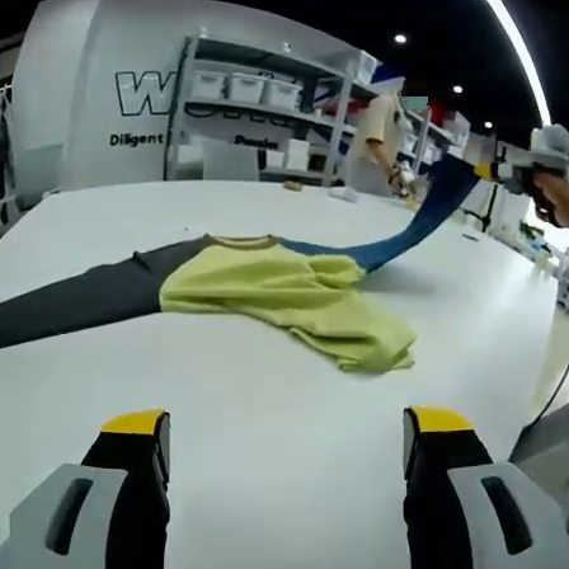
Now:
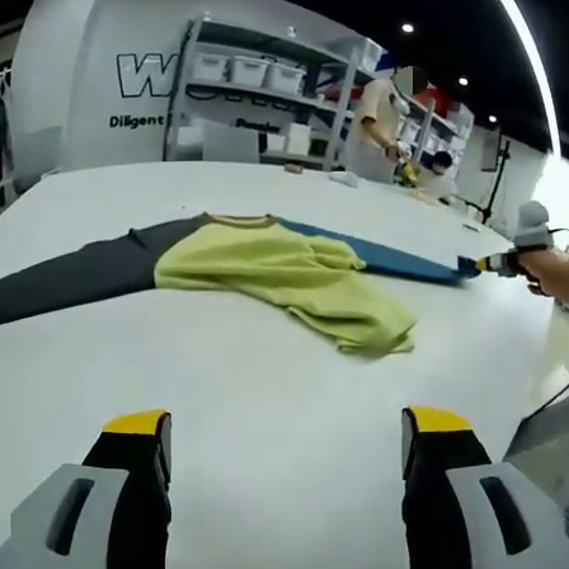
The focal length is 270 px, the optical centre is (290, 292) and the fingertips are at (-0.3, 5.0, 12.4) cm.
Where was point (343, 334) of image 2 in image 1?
[344, 353]
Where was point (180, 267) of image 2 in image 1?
[185, 290]
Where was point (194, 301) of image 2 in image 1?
[199, 324]
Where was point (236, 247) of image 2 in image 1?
[239, 269]
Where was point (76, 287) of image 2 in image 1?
[82, 310]
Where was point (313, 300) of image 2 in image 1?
[314, 321]
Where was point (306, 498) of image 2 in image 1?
[309, 507]
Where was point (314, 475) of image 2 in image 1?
[316, 486]
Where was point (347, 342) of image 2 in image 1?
[348, 360]
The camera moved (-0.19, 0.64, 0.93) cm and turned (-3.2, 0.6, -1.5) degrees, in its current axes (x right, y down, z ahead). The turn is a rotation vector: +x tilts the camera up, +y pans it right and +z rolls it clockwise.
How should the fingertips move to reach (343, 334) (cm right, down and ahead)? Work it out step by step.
In image 1: (344, 353)
Lens distortion: small
Corrected for the turn = (344, 353) rotated by (3.2, -0.6, 1.5) degrees = (339, 339)
Parallax in y = 339 - 334 = 5 px, too small to triangulate
Estimated depth ~ 25.3 cm
Right of the camera = (x - centre x) * depth / focal length = (343 - 290) * 25.3 / 270 = 5.0 cm
Down from the camera = (y - centre y) * depth / focal length = (334 - 292) * 25.3 / 270 = 3.9 cm
From the fingertips = (right, down, depth) - fingertips = (5.0, 3.9, 25.3) - (-0.3, 5.0, 12.4) = (5.3, -1.1, 12.9) cm
Between the fingers? no
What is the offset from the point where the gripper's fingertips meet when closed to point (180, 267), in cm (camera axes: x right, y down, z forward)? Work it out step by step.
In image 1: (185, 290)
Lens distortion: small
Corrected for the turn = (185, 290) rotated by (3.2, -0.6, 1.5) degrees = (182, 272)
Parallax in y = 272 - 267 = 5 px, too small to triangulate
Estimated depth ~ 27.9 cm
Right of the camera ~ -12.1 cm
Down from the camera ~ -2.8 cm
From the fingertips = (right, down, depth) - fingertips = (-12.1, -2.8, 27.9) - (-0.3, 5.0, 12.4) = (-11.8, -7.8, 15.5) cm
Between the fingers? no
